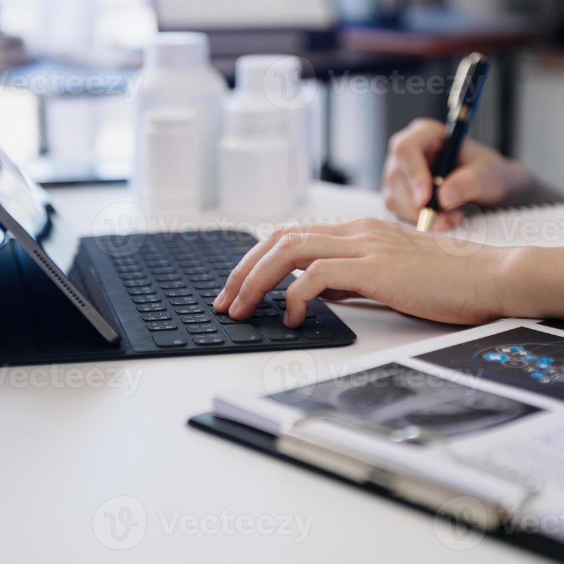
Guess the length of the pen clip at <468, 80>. 4.4 cm
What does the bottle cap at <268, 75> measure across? 4.5 cm
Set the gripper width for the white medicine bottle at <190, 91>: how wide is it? 6.2 cm
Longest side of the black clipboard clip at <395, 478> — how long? 11.0 cm
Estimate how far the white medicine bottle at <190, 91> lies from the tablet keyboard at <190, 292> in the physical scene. 24.5 cm
